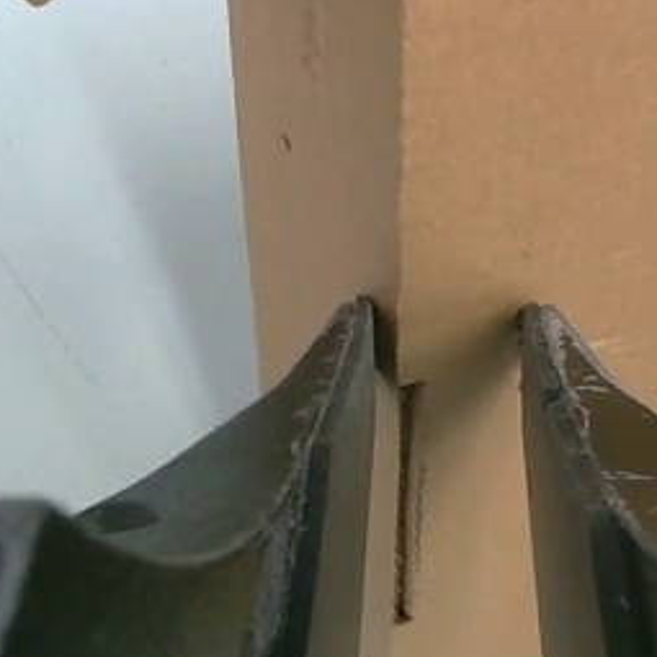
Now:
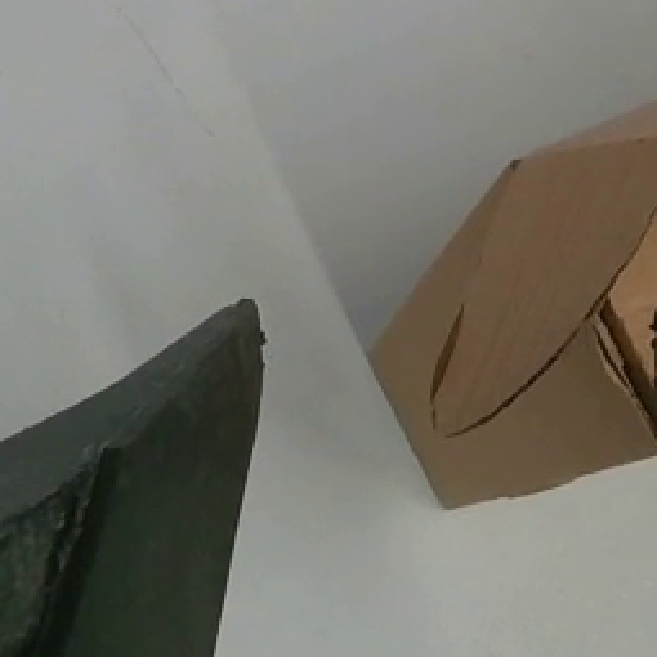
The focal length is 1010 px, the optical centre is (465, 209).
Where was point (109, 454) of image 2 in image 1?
on the gripper
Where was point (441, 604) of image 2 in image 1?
out of view
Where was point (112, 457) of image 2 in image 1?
on the gripper
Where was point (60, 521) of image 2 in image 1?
on the gripper
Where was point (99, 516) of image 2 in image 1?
on the gripper
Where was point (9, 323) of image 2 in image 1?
out of view
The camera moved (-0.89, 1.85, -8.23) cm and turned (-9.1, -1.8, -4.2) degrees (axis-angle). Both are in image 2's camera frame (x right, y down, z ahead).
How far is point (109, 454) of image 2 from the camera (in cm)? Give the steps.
Match in image 1: it moves with the camera, so can't triangulate
Estimated depth ≈ 9.1 cm
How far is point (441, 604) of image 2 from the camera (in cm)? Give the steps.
Match in image 1: out of view, so can't triangulate
Estimated depth ≈ 33.2 cm
